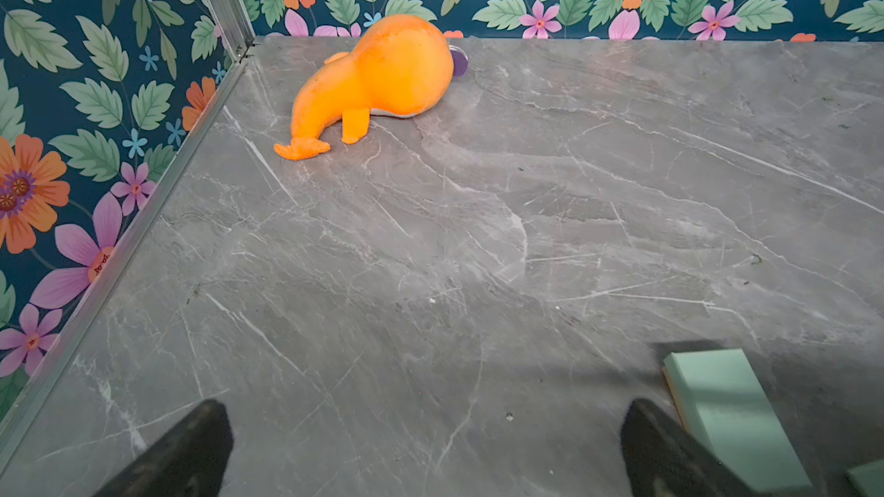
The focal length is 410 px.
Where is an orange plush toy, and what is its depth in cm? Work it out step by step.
Location: (393, 75)
Edges: (282, 156), (443, 35)
Apparent size = sqrt((443 - 282)**2 + (156 - 35)**2) = 201 px
True size ~ 22.0 cm
Depth = focal length * true size / apparent size = 410 * 22.0 / 201 = 44.9 cm
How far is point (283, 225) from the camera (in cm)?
41.1
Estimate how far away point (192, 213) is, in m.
0.425
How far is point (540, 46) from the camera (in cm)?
57.9
